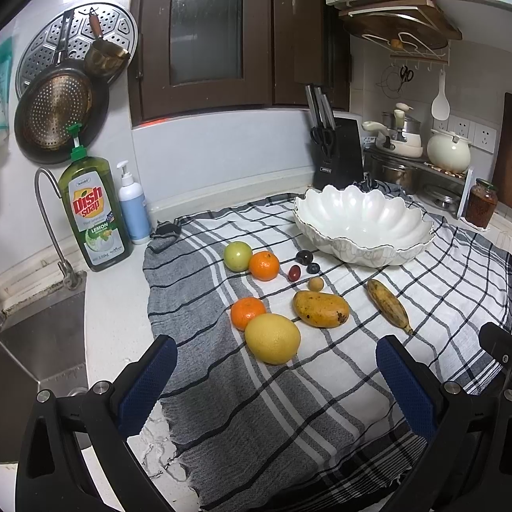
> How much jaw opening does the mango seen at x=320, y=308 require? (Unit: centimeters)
4.5 centimetres
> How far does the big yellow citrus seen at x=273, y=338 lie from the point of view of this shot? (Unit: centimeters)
24.0 centimetres
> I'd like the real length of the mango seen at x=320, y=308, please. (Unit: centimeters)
7.4 centimetres
